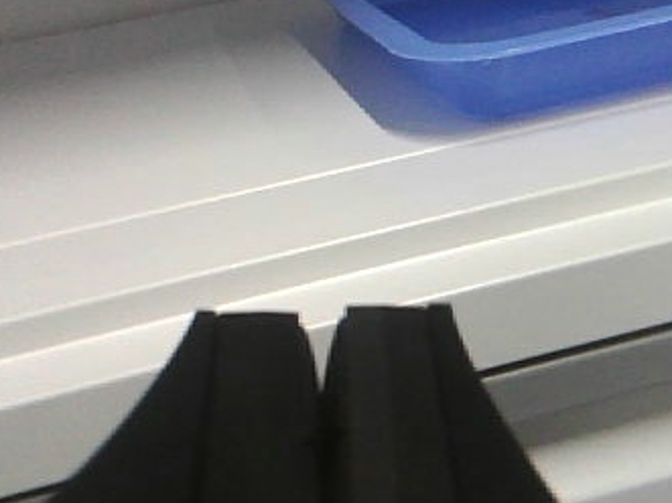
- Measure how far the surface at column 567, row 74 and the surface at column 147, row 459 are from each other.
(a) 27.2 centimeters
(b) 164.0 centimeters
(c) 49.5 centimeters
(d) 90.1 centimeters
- a
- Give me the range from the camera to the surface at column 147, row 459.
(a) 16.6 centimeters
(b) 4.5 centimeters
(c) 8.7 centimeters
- c
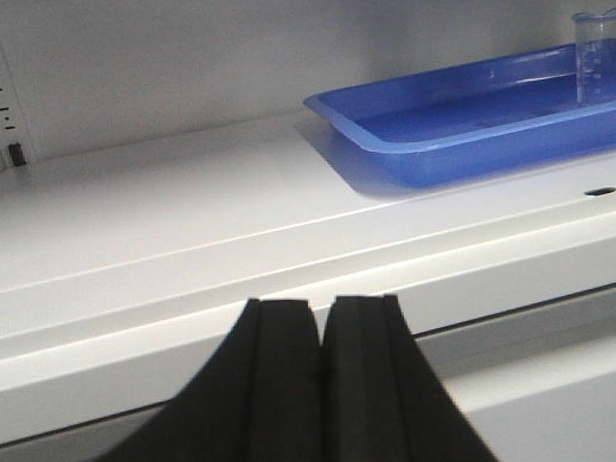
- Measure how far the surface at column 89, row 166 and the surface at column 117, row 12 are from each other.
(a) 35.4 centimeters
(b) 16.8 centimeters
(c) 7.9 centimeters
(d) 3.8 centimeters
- b
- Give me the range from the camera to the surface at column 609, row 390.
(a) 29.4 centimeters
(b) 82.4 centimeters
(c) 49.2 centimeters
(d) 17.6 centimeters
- a
